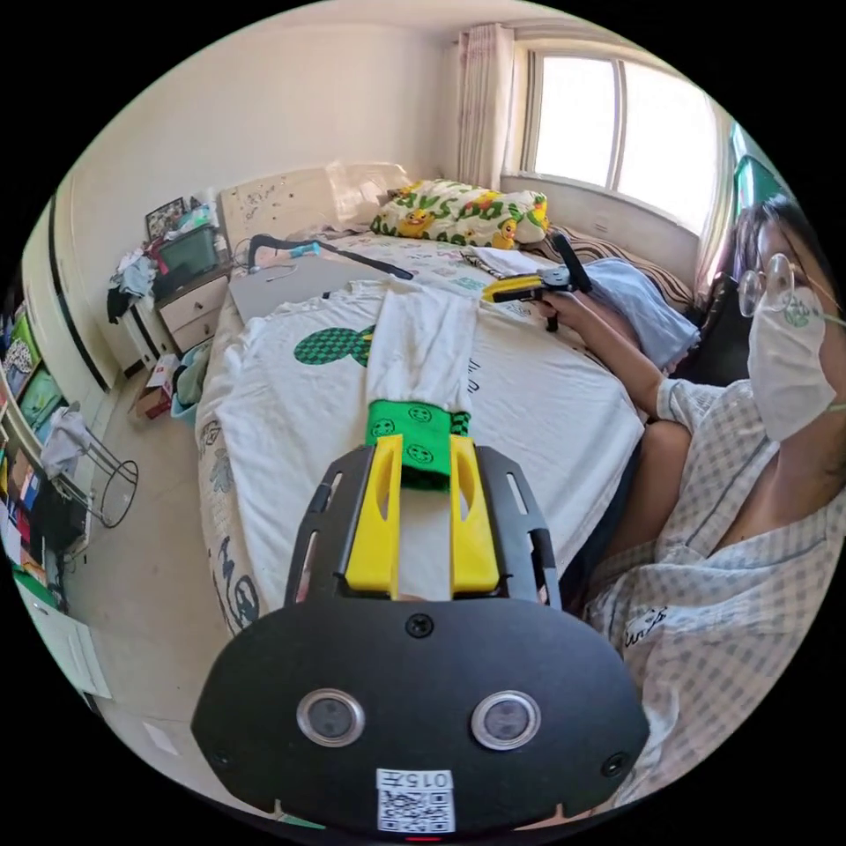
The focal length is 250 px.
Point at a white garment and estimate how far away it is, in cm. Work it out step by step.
Pixel: (421, 348)
Opposite edges: (371, 341), (471, 352)
Size in the image = sqrt((471 - 371)**2 + (352 - 341)**2) = 101 px
Actual size ~ 18.5 cm
Distance from the camera = focal length * actual size / size in the image = 250 * 18.5 / 101 = 45.8 cm
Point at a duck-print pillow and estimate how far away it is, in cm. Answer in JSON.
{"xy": [430, 210], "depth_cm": 125.6}
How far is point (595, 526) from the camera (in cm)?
26.0
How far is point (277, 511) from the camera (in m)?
0.24
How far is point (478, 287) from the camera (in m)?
0.71
